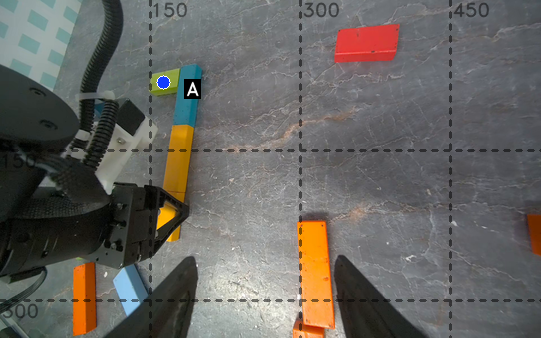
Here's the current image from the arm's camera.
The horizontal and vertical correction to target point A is 16.6 cm to the left and 6.2 cm up.
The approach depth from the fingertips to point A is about 26.0 cm.
